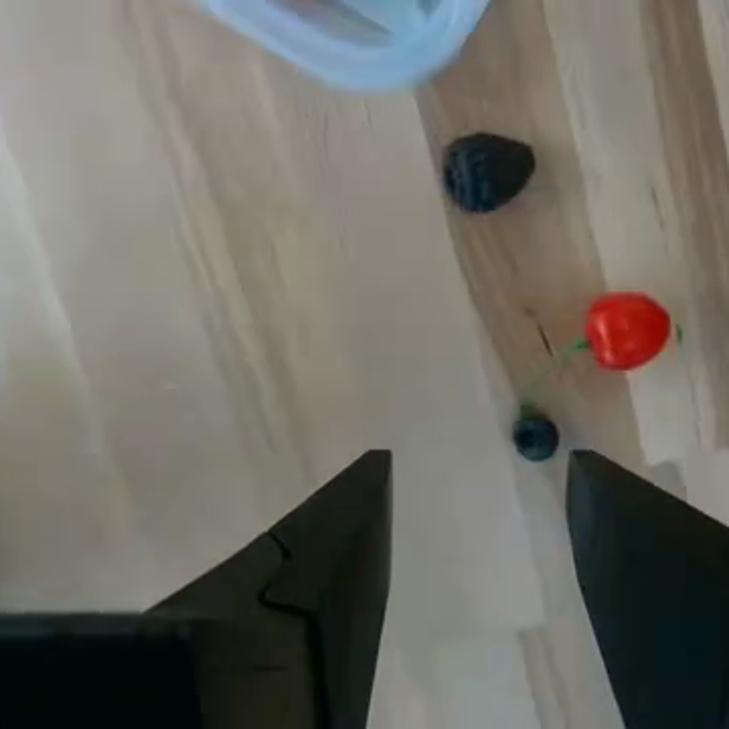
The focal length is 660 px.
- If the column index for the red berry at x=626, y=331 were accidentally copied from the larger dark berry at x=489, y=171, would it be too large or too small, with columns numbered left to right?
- too small
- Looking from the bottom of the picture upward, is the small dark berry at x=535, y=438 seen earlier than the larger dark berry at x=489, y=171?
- yes
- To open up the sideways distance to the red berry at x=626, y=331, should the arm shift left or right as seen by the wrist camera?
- left
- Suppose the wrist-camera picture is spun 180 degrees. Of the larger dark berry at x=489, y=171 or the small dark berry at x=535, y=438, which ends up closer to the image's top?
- the small dark berry
